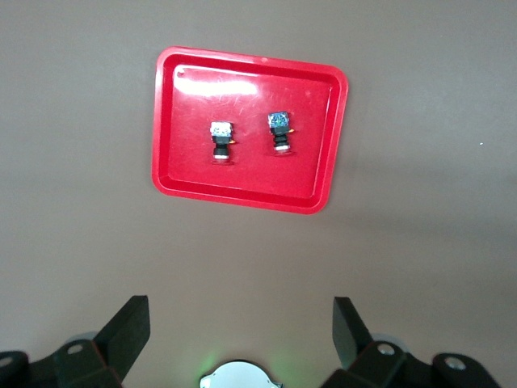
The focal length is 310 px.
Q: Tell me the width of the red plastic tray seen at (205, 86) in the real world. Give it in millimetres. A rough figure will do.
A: 331 mm.
